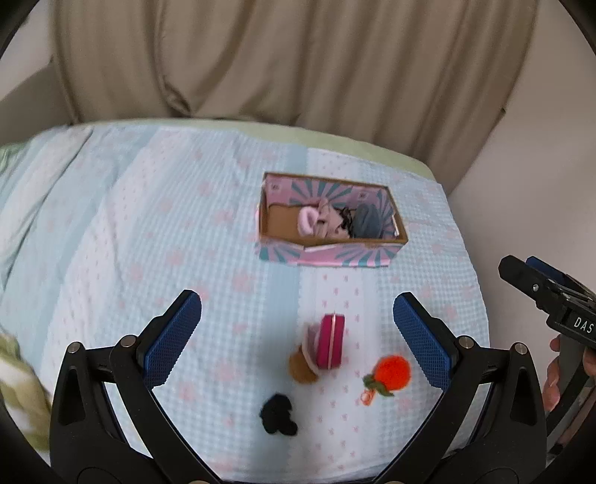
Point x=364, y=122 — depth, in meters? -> 0.812 m
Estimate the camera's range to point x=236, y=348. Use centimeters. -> 37.4 cm
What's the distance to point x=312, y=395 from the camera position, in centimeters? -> 34.0 cm
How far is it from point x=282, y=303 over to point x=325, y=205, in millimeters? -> 238 mm
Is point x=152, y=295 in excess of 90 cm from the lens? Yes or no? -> no
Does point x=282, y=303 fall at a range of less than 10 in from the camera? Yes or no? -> no
